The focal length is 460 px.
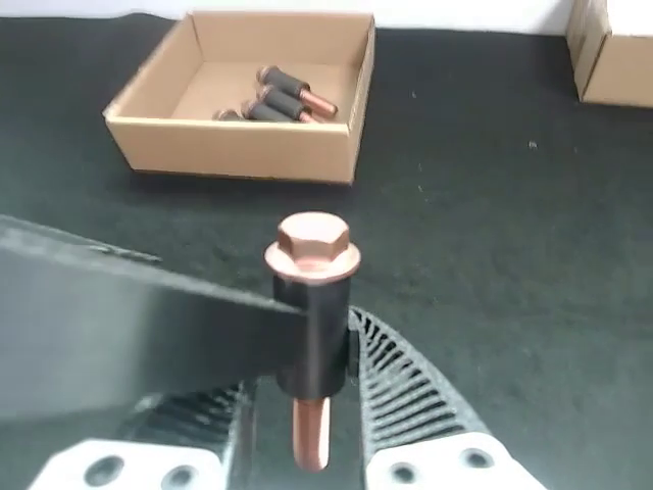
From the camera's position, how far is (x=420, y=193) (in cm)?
30.0

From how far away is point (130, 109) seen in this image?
30.8 centimetres

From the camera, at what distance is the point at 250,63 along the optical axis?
41.6cm

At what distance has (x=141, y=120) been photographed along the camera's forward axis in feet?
0.965

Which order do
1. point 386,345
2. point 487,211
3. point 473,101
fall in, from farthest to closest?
1. point 473,101
2. point 487,211
3. point 386,345

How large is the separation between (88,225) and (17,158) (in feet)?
0.333

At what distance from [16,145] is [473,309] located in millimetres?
350

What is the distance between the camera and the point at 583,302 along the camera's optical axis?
23.5cm

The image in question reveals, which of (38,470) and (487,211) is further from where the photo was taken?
(487,211)

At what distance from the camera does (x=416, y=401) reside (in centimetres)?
9.3

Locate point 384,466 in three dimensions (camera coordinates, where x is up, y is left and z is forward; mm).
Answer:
(-38, -10, 77)

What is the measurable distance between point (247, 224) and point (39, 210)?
0.140m

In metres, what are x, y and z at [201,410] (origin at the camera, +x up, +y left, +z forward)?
(-0.033, 0.023, 0.089)

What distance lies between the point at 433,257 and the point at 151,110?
0.223 m

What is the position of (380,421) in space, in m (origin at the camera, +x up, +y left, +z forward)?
(-0.035, -0.011, 0.089)

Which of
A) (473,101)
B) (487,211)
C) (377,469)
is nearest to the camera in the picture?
(377,469)

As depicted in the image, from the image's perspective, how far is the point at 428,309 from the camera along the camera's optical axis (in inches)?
9.42

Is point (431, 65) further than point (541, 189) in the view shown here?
Yes

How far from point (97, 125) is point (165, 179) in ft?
0.314

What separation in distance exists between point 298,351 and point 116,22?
517mm

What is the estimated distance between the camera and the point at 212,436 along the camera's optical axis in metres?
0.084

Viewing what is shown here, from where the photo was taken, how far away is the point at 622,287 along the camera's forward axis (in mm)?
239

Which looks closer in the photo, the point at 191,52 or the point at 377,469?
the point at 377,469
